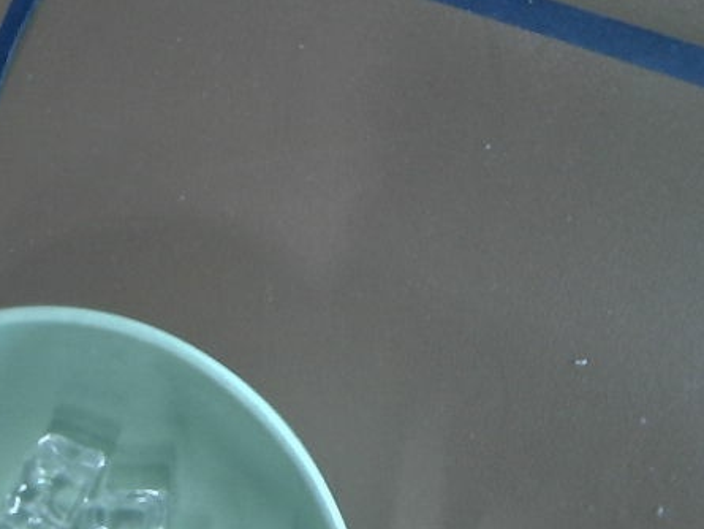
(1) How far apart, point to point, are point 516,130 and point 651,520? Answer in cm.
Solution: 10.3cm
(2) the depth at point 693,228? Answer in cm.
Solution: 19.1cm
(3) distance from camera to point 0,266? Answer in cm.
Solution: 20.5cm
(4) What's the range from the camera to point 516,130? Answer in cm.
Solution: 19.6cm
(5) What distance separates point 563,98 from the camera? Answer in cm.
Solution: 19.6cm
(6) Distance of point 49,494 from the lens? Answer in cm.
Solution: 19.2cm
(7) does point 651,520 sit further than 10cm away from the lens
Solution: yes
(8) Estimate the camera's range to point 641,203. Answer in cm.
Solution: 19.2cm
